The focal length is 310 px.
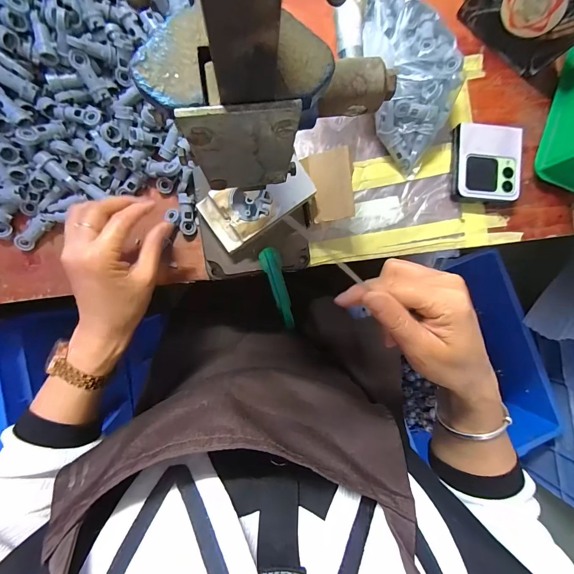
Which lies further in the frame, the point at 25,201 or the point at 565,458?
the point at 565,458

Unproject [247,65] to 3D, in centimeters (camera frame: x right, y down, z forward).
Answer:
(-1.3, -7.6, 10.7)

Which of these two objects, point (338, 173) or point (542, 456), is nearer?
point (338, 173)

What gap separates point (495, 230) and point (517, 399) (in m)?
0.763

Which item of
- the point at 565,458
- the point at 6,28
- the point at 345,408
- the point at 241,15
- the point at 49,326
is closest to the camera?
the point at 241,15

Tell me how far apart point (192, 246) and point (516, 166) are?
39.5 centimetres

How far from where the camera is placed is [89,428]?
0.296m

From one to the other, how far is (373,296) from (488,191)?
27.4 centimetres

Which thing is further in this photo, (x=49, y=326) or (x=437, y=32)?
(x=49, y=326)

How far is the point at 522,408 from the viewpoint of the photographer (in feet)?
2.967

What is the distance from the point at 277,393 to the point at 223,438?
3.61 inches

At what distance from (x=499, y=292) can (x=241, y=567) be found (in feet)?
3.157

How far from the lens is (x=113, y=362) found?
29.1 cm

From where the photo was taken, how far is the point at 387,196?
0.375 m

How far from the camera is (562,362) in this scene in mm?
895

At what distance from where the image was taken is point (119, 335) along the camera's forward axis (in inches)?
11.11

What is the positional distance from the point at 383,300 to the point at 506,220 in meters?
0.298

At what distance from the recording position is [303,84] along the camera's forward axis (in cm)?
12.8

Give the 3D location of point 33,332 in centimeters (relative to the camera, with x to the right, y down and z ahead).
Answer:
(-31.1, 5.6, 38.4)

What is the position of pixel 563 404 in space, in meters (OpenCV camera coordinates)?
(0.819, 0.349, 0.927)

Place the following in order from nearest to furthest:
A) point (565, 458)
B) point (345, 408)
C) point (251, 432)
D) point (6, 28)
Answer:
point (251, 432) < point (345, 408) < point (6, 28) < point (565, 458)

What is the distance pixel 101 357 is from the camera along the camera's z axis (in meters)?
0.281

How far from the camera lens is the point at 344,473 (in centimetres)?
19.1
